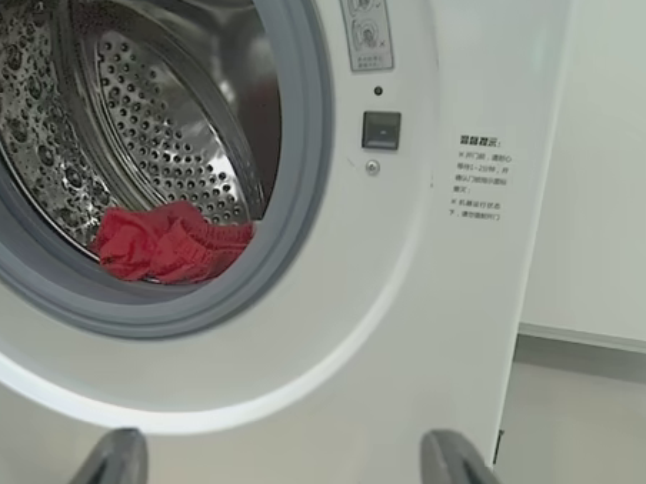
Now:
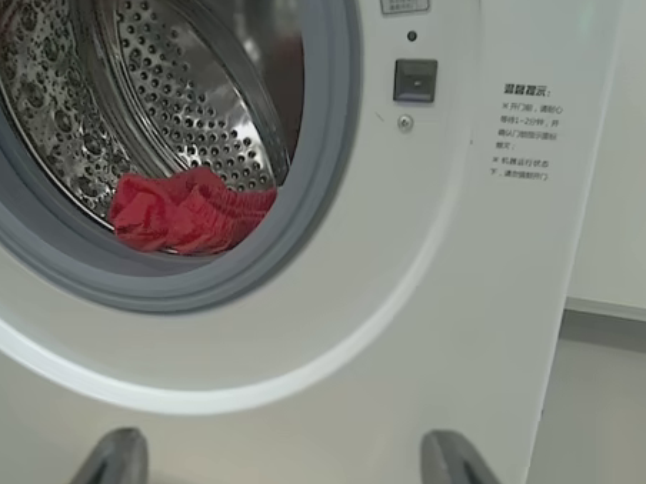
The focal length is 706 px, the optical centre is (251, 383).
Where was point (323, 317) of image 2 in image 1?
[298, 343]
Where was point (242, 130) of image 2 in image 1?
[217, 165]
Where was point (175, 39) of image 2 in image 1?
[153, 78]
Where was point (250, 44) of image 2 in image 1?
[226, 86]
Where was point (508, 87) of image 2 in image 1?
[463, 138]
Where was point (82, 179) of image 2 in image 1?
[64, 210]
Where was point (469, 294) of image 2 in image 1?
[432, 322]
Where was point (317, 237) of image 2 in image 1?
[293, 269]
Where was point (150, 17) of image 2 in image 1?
[129, 58]
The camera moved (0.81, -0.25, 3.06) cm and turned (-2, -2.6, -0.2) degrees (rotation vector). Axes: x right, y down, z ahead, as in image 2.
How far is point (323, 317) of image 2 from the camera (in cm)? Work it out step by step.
Same point in image 1: (298, 343)
Lens distortion: small
With the camera's turn undone = (298, 343) rotated by (2, 2.6, 0.2) degrees = (331, 318)
Disparity in x = 331 - 323 = 8 px, too small to triangulate
Depth by eye ≈ 44.3 cm
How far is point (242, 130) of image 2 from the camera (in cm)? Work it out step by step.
Same point in image 1: (217, 165)
Lens distortion: small
With the camera's turn undone = (217, 165) rotated by (2, 2.6, 0.2) degrees = (250, 138)
Disparity in x = 250 - 242 = 8 px, too small to triangulate
Depth by eye ≈ 75.1 cm
